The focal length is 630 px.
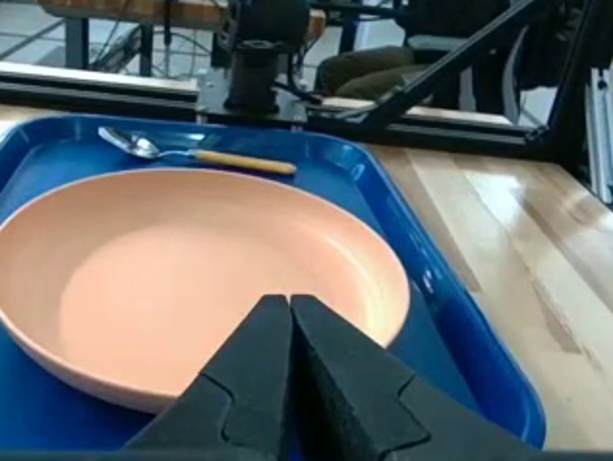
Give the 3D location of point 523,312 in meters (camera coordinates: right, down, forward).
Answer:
(0.145, 0.056, 0.444)

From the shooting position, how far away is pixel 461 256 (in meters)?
0.504

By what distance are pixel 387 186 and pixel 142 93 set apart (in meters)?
0.344

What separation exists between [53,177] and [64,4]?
122.5 centimetres

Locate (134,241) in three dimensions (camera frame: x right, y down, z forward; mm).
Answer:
(-125, 8, 442)

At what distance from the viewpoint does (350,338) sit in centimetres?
8.7

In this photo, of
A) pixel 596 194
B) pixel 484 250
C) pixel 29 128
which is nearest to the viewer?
pixel 484 250

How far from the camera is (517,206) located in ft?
2.019

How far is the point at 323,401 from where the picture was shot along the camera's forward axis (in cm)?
8.0

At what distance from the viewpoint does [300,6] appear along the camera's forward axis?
66.7 cm

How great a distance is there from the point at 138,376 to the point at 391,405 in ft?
0.907

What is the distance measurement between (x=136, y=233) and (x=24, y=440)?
203 millimetres

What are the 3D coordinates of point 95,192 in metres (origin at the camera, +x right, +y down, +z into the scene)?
(-0.157, -0.028, 0.450)

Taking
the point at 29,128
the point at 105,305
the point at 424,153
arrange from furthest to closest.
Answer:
the point at 424,153 > the point at 29,128 > the point at 105,305

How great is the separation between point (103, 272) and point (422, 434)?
0.371 metres

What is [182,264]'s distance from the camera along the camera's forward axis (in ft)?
1.398

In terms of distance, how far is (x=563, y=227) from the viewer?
58.3 centimetres

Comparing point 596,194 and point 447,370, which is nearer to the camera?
point 447,370

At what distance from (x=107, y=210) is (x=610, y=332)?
357 millimetres

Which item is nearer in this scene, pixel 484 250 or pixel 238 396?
pixel 238 396

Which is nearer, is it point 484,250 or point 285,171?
point 484,250

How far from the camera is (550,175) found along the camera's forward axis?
2.333 ft

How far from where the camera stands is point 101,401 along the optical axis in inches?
11.95
